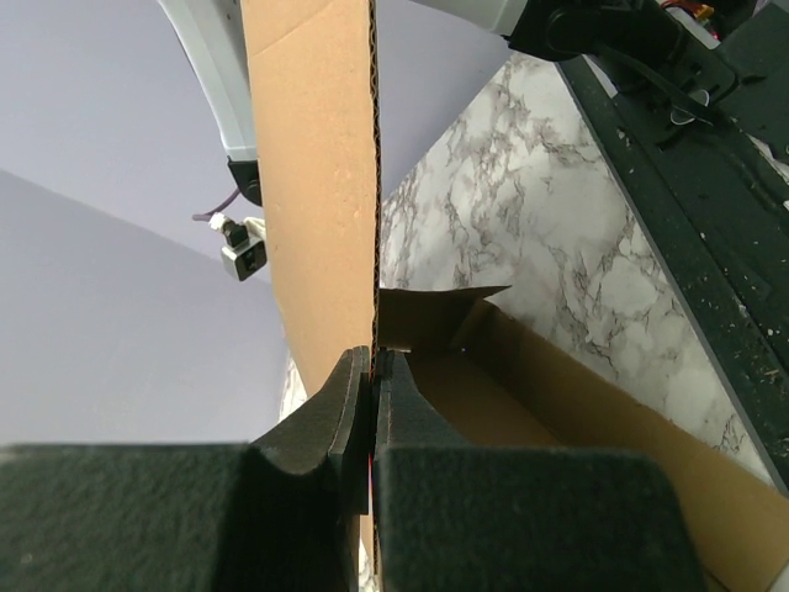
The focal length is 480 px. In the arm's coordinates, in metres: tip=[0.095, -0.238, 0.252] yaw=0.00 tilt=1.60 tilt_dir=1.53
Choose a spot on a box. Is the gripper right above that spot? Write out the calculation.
Box: pixel (508, 389)
Spot straight below the gripper: (753, 514)
Offset right in the image ≈ -0.141 m
Offset up in the image ≈ 0.147 m
Image right, in the arm's axes = (cos(yaw), sin(yaw)) = (cos(0.00), sin(0.00)) = (1.000, 0.000)
Image up, in the arm's axes = (-sin(yaw), cos(yaw)) = (0.000, 1.000)
Move = offset right × image right + offset up × image up = -0.141 × (1.000, 0.000) + 0.147 × (0.000, 1.000) = (-0.141, 0.147) m
New position = tip + move = (0.095, -0.238) + (-0.141, 0.147) = (-0.046, -0.091) m
Distance to move = √((-0.141)² + 0.147²) = 0.204 m
Lined up (within 0.02 m)? 0.204 ≥ 0.02, so no
